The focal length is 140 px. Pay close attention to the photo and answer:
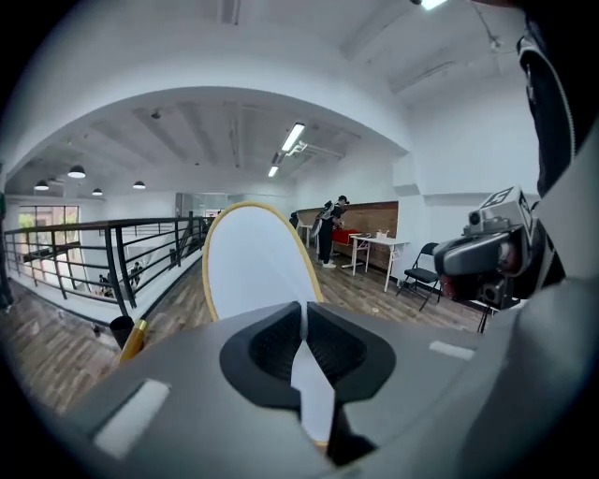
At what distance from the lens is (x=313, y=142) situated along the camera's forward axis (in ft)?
11.589

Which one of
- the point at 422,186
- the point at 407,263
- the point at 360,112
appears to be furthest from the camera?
the point at 407,263

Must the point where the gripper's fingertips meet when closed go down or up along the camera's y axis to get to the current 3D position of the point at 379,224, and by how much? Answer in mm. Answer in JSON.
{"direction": "up", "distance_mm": 260}

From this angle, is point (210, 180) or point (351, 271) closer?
point (351, 271)

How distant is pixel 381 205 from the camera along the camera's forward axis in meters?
2.619

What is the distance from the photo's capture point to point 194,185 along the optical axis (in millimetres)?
4895

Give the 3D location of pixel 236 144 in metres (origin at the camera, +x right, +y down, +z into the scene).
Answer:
(-2.058, -2.877, 3.810)

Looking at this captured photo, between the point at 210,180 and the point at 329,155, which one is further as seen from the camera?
the point at 210,180

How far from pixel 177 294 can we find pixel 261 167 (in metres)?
5.445

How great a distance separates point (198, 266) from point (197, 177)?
4450 mm

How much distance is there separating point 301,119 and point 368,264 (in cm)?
353.0

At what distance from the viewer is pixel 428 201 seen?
1.677 meters

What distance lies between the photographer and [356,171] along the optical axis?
312.8 cm

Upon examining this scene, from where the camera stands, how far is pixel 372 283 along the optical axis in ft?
7.030

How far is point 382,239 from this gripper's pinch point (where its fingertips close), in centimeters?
230.5

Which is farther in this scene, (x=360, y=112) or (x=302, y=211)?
(x=302, y=211)

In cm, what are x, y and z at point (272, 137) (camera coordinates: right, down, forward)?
(-81.9, -280.8, 357.7)

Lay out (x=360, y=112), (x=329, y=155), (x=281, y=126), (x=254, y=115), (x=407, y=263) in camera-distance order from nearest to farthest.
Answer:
(x=360, y=112), (x=407, y=263), (x=254, y=115), (x=281, y=126), (x=329, y=155)

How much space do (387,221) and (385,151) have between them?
142.0cm

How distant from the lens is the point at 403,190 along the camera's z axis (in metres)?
1.907

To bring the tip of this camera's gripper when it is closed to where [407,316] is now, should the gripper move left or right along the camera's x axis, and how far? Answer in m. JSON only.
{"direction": "right", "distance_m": 1.200}

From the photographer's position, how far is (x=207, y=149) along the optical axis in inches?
156.99

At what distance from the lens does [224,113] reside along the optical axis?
2434 millimetres

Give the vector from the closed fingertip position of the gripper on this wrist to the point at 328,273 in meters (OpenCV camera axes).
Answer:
(0.523, 0.688, 2.508)

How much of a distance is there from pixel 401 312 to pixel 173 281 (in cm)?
314.7

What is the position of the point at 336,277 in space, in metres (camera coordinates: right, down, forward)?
(0.636, 0.767, 2.448)

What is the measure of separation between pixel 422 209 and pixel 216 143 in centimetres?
563.4
